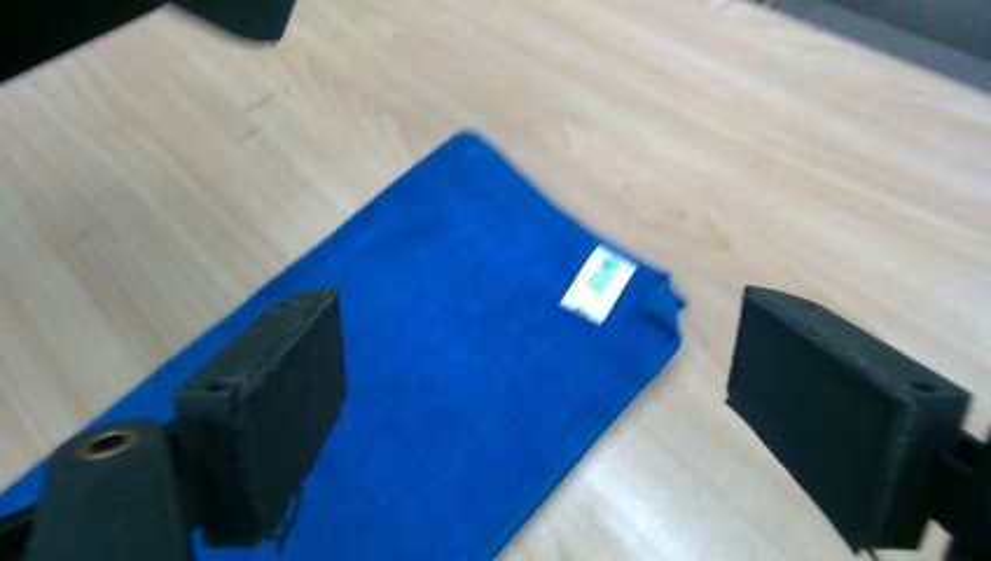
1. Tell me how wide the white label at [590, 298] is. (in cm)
Approx. 2.0 centimeters
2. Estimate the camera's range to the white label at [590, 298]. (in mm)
Approx. 222 millimeters
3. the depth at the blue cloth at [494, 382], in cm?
Approx. 20.8 centimeters
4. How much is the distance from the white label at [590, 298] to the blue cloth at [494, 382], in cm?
Approx. 5.6 centimeters
